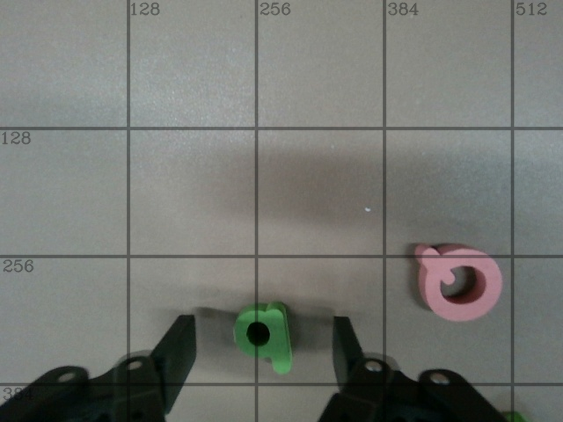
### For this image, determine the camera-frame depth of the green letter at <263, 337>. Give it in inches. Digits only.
6.3

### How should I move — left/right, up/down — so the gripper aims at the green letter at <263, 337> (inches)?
right 0.0, then up 0.2

